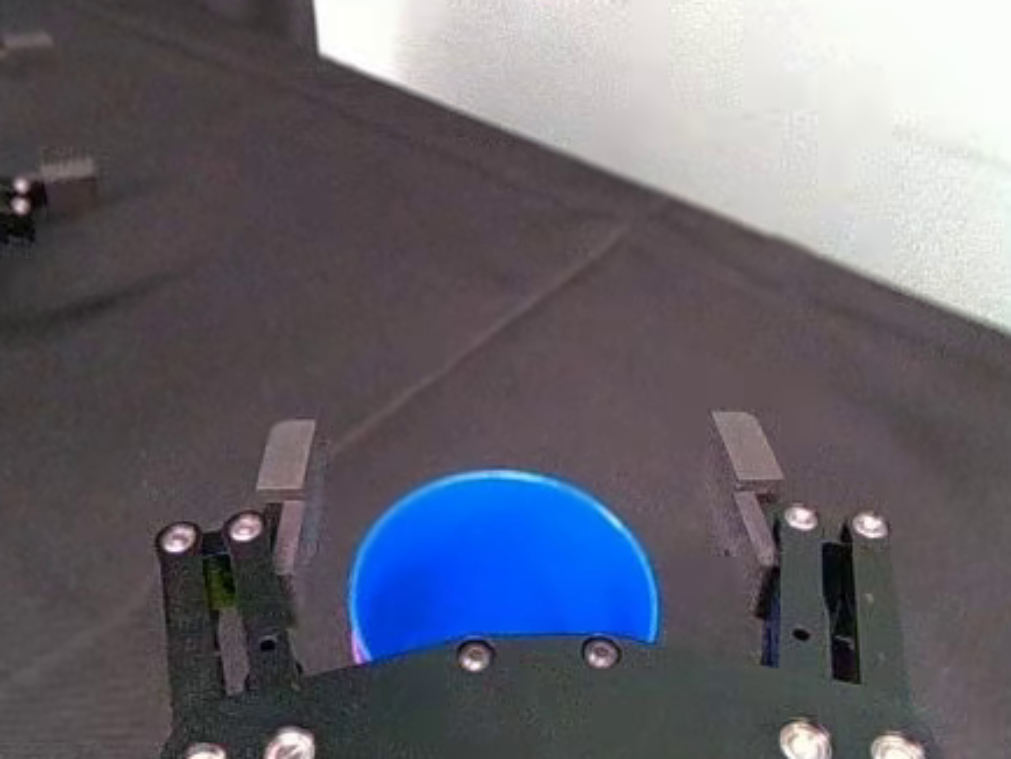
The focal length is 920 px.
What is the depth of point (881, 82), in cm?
65.0
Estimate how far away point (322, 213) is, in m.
0.484
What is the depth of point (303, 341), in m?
0.397
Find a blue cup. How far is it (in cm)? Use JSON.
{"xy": [478, 550], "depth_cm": 22.1}
